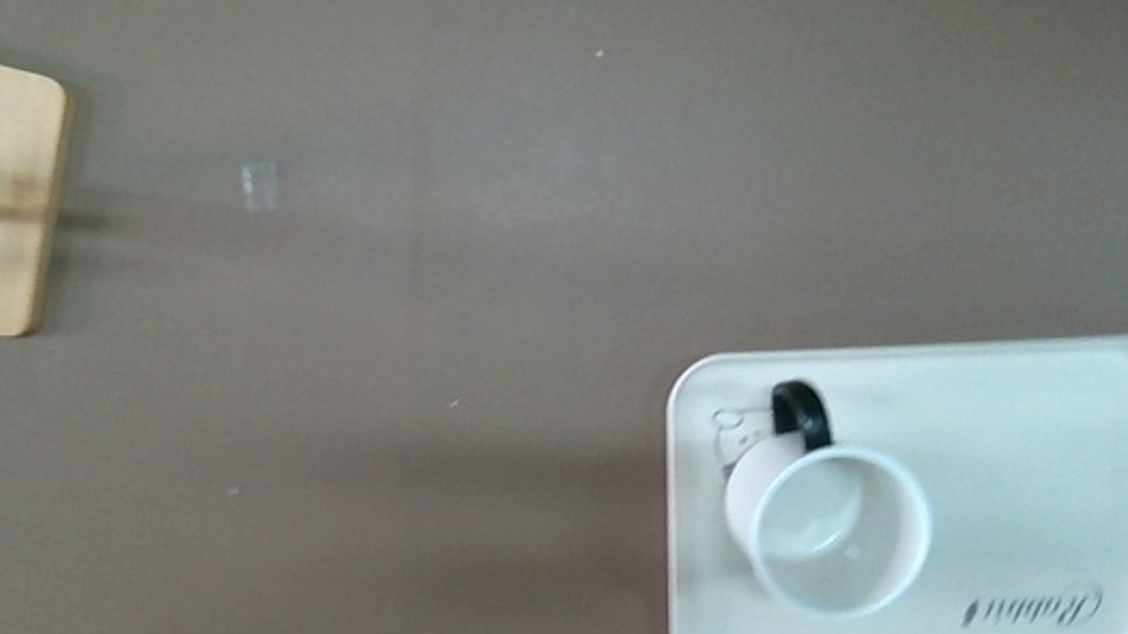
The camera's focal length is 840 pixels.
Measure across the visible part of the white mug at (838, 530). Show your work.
True size ≈ 11.3 cm
Edges: (746, 452), (906, 589)
Size in pixels = √((906 - 746)² + (589 - 452)²) = 211 px
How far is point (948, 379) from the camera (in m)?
0.50
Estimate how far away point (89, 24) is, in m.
0.49
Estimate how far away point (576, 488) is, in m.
0.52
